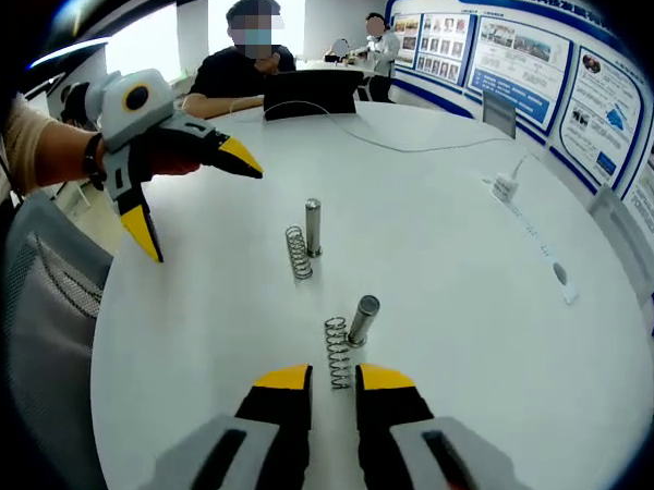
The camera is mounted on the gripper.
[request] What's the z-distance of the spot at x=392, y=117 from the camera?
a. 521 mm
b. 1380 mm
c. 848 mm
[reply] a.
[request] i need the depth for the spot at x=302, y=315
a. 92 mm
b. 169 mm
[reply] b.
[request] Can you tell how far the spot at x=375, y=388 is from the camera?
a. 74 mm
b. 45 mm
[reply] a.
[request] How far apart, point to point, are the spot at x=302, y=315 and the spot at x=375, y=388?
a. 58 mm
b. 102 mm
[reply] b.
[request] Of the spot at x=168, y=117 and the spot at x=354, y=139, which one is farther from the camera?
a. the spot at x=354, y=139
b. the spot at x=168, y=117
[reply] a.
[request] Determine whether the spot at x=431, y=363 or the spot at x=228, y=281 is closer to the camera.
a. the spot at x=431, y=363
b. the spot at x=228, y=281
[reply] a.
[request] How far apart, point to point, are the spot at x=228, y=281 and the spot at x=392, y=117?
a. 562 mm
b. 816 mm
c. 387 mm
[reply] a.
